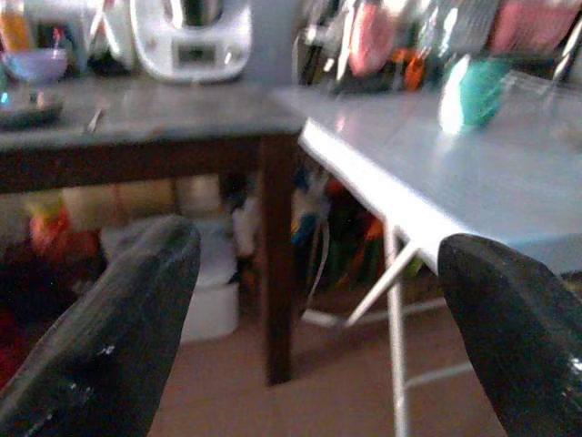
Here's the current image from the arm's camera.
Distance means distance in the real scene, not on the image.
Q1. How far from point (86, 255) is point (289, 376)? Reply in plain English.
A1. Going straight from point (289, 376) to point (86, 255) covers 28.4 inches.

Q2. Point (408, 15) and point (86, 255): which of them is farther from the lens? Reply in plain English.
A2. Ranking point (408, 15) and point (86, 255) by depth, the farther comes out as point (86, 255).

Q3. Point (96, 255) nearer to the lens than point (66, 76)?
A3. No.

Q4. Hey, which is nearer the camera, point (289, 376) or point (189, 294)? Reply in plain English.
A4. Looking at point (289, 376) and point (189, 294), what sits nearer the lens is point (189, 294).

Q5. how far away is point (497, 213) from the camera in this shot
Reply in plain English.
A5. From where the picture was taken, point (497, 213) is about 12.1 inches away.

